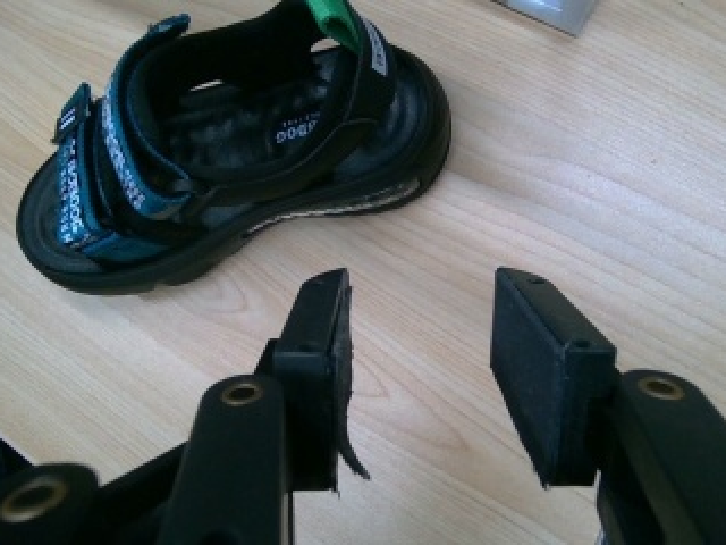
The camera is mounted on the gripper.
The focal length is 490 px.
Question: What's the distance from my viewpoint to the spot at (568, 443)?
Answer: 74mm or so.

Question: quick q: the spot at (107, 114) farther from cam than the spot at (350, 421)?
Answer: no

Question: Where along the depth axis is the spot at (491, 455), counting from the camera?
Answer: The camera is 199mm from the spot at (491, 455).

Question: Which is more close to camera, the spot at (250, 418) or the spot at (486, 169)?
Answer: Pretty sure it's the spot at (250, 418).

Question: How far off is the spot at (14, 341) from whoever took this picture?
Answer: That's 251mm.

Question: How far from the spot at (350, 421) is the spot at (486, 169)?
Answer: ~125mm

